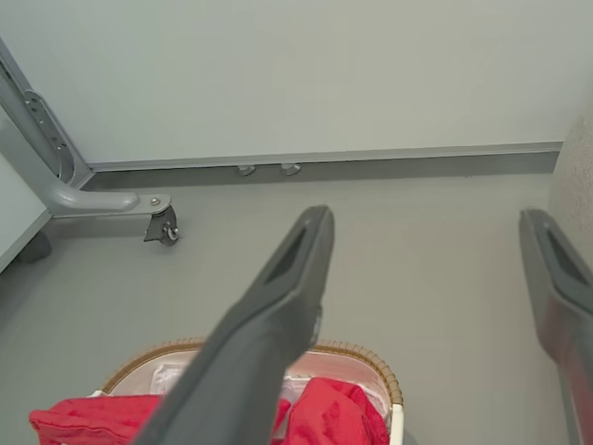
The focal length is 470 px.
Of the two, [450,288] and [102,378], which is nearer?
[450,288]

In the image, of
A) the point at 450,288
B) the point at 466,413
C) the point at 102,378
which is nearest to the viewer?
the point at 466,413

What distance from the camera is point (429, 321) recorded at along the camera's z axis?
641 millimetres

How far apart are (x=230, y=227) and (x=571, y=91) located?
25.20 inches

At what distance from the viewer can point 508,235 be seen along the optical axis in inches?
27.80

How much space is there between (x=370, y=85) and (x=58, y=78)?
0.561 meters

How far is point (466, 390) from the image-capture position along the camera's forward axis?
55.0 cm

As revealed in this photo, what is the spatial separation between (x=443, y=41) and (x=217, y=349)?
2.303 ft

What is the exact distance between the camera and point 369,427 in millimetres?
419

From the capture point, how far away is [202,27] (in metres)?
0.784

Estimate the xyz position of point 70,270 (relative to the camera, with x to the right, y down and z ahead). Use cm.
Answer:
(-40.0, 8.6, 96.4)

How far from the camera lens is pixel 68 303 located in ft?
2.949

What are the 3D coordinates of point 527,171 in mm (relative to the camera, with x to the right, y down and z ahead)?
(423, -97, 806)

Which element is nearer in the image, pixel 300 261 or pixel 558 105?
pixel 300 261

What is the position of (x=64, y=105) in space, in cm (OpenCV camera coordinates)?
(-42.0, -21.8, 98.2)

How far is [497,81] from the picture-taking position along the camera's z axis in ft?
2.258

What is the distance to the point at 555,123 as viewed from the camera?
2.304 feet

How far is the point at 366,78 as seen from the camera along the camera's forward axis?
2.474ft

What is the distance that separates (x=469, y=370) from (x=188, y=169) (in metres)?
0.780

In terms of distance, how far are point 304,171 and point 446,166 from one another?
295 mm

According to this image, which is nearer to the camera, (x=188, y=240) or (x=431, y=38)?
(x=431, y=38)

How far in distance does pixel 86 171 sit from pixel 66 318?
0.345 meters

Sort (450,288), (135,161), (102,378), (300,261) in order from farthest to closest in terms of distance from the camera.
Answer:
(135,161) → (102,378) → (450,288) → (300,261)
